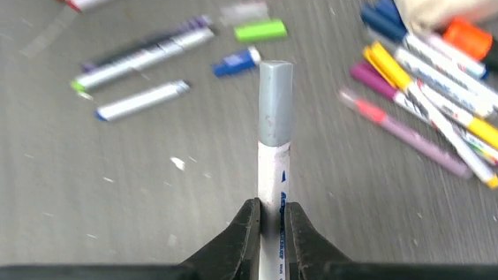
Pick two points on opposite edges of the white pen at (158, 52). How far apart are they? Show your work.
Real span ≈ 13.1 cm
Endpoints: (73, 88), (211, 30)
Span in the image = √((211 − 73)² + (88 − 30)²) = 150 px
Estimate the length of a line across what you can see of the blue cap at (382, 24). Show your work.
Real span ≈ 3.9 cm
Endpoints: (361, 10), (402, 37)
Span in the image = √((402 − 361)² + (37 − 10)²) = 49 px
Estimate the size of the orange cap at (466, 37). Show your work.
Real span ≈ 3.5 cm
Endpoints: (448, 26), (488, 50)
Span in the image = √((488 − 448)² + (50 − 26)²) = 47 px
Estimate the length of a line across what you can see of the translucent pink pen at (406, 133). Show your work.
Real span ≈ 12.4 cm
Endpoints: (339, 91), (471, 175)
Span in the image = √((471 − 339)² + (175 − 91)²) = 156 px
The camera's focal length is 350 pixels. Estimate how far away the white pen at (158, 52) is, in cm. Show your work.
Distance from the camera = focal length × real span ÷ span in the image = 350 × 13.1 ÷ 150 = 30.6 cm
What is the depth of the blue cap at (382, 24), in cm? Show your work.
Distance from the camera = focal length × real span ÷ span in the image = 350 × 3.9 ÷ 49 = 27.9 cm
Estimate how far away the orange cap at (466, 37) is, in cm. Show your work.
Distance from the camera = focal length × real span ÷ span in the image = 350 × 3.5 ÷ 47 = 26.1 cm
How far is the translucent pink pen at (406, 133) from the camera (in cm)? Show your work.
Distance from the camera = focal length × real span ÷ span in the image = 350 × 12.4 ÷ 156 = 27.8 cm
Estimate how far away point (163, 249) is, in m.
0.29
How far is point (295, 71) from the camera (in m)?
0.29
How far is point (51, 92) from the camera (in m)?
0.31
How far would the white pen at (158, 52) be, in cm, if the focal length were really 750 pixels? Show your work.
Distance from the camera = focal length × real span ÷ span in the image = 750 × 13.1 ÷ 150 = 65.5 cm
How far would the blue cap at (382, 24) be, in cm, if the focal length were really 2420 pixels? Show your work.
Distance from the camera = focal length × real span ÷ span in the image = 2420 × 3.9 ÷ 49 = 192.6 cm
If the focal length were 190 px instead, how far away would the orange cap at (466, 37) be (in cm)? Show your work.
Distance from the camera = focal length × real span ÷ span in the image = 190 × 3.5 ÷ 47 = 14.1 cm
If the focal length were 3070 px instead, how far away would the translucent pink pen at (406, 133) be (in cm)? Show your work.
Distance from the camera = focal length × real span ÷ span in the image = 3070 × 12.4 ÷ 156 = 244.0 cm
